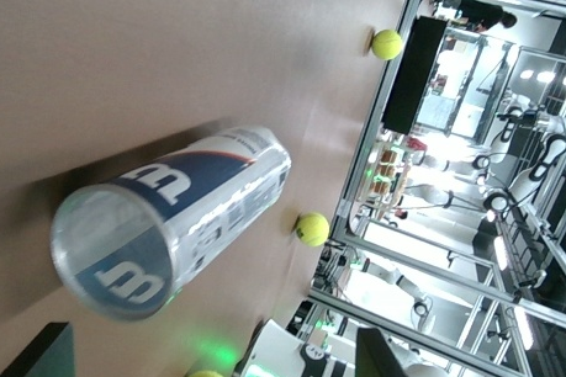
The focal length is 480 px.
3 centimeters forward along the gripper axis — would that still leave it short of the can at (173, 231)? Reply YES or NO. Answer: YES.
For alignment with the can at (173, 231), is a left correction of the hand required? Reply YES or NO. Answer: YES.
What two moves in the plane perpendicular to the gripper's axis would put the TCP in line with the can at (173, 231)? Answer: Left 2.7 centimeters, then up 2.6 centimeters.
